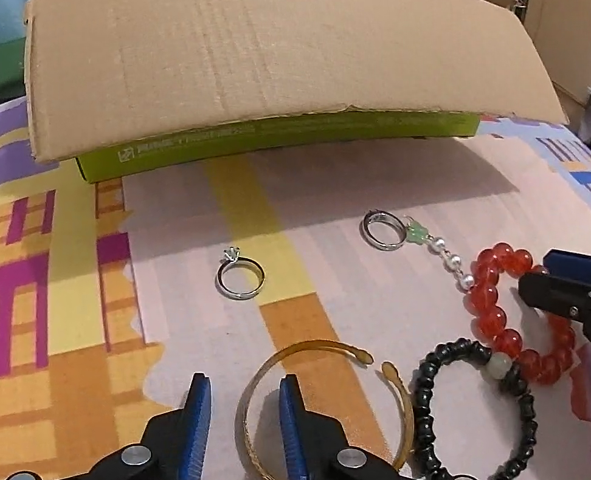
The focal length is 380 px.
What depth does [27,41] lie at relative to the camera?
106 millimetres

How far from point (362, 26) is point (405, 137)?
0.128 m

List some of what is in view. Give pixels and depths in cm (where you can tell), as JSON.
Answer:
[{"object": "ring", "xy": [240, 276]}, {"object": "green-and-pearl charm", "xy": [382, 229], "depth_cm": 19.2}, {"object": "open cardboard box", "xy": [248, 44], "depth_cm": 13.3}, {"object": "black bead bracelet", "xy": [422, 426]}]

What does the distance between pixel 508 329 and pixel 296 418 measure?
0.113 meters

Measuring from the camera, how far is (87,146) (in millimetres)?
110

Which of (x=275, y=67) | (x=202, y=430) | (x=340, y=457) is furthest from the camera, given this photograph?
(x=275, y=67)

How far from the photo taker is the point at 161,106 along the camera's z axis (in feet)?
0.393

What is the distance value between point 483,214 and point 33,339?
0.826ft

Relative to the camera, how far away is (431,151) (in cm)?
26.1

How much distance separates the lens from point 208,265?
0.531 ft

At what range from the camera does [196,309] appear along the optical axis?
14.5 centimetres

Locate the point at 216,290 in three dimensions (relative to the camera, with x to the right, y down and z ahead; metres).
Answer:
(-0.033, 0.021, 0.153)

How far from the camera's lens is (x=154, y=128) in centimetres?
11.8

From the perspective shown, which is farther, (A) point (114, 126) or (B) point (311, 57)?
(B) point (311, 57)

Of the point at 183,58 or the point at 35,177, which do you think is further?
the point at 35,177

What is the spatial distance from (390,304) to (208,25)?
0.138 m

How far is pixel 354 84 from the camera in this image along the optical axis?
144 mm

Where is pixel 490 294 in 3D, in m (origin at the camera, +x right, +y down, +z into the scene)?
(0.093, 0.022, 0.159)
